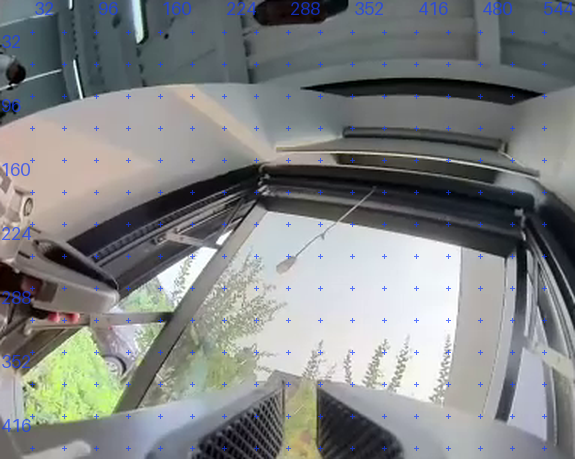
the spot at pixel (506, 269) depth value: 13.1 inches
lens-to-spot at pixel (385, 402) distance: 2.5 inches
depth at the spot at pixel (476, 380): 9.6 inches
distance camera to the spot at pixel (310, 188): 23.6 inches
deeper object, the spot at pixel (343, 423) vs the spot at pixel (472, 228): the spot at pixel (472, 228)
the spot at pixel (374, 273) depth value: 17.4 inches
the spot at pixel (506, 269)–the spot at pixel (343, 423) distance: 19.2 inches
